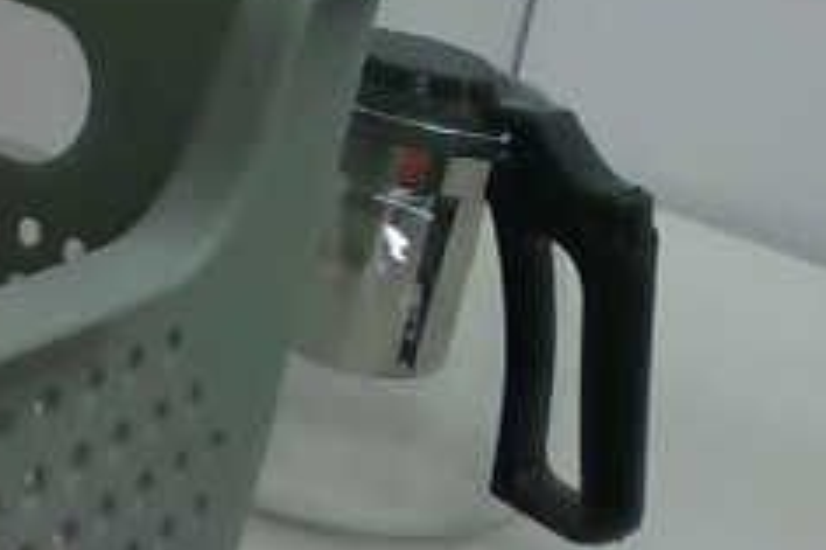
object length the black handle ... 4.3 inches.
